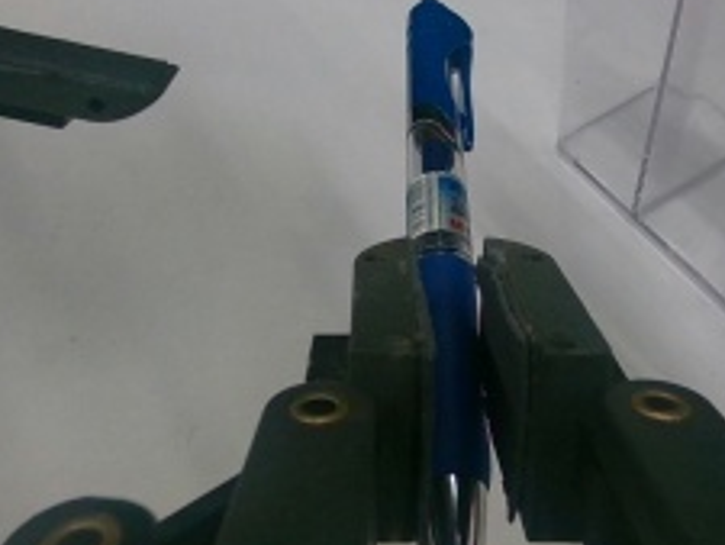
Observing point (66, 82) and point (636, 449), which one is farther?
point (66, 82)

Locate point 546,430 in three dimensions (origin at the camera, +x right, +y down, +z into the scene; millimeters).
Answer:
(20, 17, 75)

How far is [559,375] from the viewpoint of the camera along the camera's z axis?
2.89 inches

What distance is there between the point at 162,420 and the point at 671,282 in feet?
0.53

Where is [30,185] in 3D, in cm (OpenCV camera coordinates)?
(-13.3, -3.5, 28.5)

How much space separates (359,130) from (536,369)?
0.21 metres

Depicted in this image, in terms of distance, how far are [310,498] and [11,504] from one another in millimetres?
189

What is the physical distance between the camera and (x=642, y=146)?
0.20 m

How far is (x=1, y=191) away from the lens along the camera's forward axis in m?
0.29

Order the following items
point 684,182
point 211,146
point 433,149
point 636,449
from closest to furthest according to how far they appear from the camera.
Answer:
point 636,449 < point 433,149 < point 684,182 < point 211,146

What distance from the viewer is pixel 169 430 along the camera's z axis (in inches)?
8.46

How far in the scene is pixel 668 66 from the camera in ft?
0.56

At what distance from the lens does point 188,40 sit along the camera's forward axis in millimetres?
319

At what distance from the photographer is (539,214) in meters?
0.23

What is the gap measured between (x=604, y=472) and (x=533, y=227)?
170 millimetres

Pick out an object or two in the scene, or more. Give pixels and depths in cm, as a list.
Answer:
- blue pen (439,175): 11.9 cm

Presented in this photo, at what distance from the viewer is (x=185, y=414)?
0.711 feet

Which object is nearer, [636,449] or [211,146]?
[636,449]
